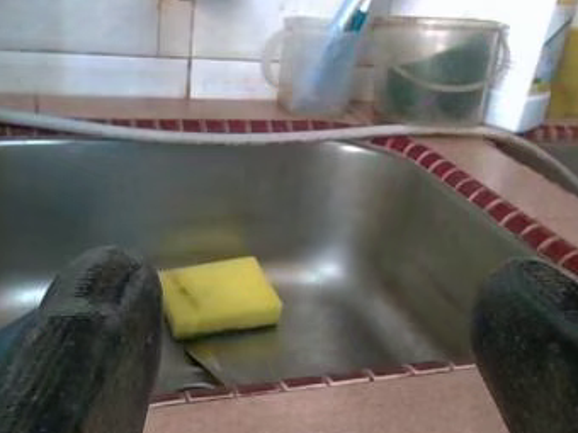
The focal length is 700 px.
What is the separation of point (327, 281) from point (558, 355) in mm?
546

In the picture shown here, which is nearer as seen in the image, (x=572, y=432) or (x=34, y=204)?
(x=572, y=432)

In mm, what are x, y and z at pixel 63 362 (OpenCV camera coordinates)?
(-23, 15, 68)

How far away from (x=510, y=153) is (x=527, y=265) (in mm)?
585

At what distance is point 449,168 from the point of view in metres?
0.549

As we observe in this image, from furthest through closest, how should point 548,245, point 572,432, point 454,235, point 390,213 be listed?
point 390,213 > point 454,235 > point 548,245 > point 572,432

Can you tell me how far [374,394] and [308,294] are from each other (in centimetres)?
34.6

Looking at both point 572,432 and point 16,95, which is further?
point 16,95

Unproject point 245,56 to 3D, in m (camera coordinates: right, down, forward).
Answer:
(-0.040, -0.146, 0.629)

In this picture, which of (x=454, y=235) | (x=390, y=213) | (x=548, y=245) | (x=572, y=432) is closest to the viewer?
(x=572, y=432)

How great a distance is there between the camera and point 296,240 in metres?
0.618

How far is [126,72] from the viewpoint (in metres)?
0.595

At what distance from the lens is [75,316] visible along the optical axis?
0.076 meters

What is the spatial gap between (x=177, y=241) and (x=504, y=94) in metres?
0.328

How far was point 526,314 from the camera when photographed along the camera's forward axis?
8.8cm

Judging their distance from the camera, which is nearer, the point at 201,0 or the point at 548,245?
the point at 548,245

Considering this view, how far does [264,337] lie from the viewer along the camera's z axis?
1.866 feet

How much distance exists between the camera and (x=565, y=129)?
70.3 centimetres

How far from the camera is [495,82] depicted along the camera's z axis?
0.643 m

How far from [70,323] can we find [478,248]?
1.474 feet

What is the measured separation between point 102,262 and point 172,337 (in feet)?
1.537

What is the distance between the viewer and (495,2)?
2.068 ft

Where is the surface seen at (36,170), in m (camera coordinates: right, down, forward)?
(-0.190, -0.035, 0.511)
